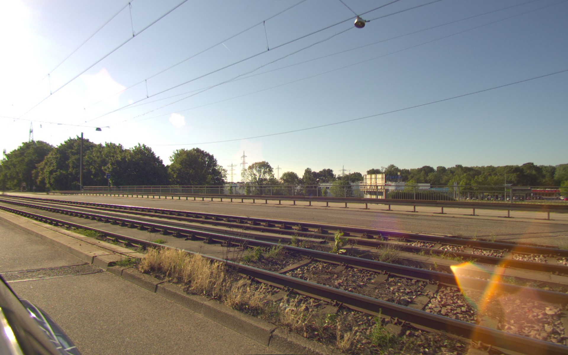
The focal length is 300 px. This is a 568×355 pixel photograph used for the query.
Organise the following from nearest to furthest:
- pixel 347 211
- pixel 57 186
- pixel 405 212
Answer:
pixel 405 212, pixel 347 211, pixel 57 186

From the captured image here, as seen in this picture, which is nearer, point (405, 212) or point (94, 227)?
point (94, 227)

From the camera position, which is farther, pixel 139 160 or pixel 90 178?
pixel 90 178

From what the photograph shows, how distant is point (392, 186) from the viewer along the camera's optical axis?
19590 millimetres

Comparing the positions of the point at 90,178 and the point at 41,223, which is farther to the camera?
the point at 90,178

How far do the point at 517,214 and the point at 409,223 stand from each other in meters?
7.15

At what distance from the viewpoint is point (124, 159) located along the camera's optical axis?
175 ft

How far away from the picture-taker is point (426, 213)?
1472 centimetres

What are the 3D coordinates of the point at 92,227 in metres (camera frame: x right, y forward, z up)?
(-6.31, 9.96, -1.67)

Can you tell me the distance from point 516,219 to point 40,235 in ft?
54.7

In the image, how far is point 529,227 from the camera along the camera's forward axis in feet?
34.2

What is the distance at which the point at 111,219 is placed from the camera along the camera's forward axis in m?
11.0

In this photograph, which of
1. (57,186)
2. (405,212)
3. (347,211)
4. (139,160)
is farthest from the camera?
(57,186)

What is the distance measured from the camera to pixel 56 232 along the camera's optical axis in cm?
761

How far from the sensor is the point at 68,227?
916 centimetres

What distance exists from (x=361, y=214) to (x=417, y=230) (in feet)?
18.4

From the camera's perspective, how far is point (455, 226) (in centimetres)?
1040

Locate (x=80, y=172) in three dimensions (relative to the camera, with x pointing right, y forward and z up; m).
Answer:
(-41.91, 62.10, 0.91)

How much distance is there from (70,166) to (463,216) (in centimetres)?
7363

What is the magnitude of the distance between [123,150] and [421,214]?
63194mm

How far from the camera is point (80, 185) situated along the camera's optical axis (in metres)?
59.8

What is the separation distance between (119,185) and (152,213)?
137 ft

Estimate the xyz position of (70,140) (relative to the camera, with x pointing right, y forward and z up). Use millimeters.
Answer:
(-55539, 78432, 9385)
